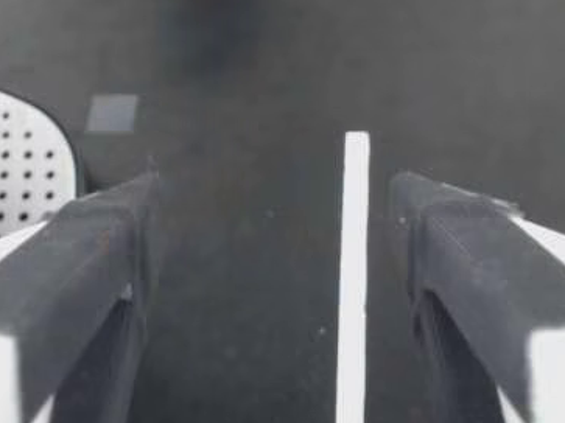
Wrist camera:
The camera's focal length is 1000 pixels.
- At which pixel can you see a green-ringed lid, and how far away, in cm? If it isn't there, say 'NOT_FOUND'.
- NOT_FOUND
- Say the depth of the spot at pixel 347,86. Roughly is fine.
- About 42 centimetres.
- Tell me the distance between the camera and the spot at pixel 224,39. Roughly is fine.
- About 44 centimetres.
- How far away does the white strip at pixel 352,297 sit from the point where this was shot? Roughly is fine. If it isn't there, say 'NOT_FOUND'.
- About 38 centimetres.
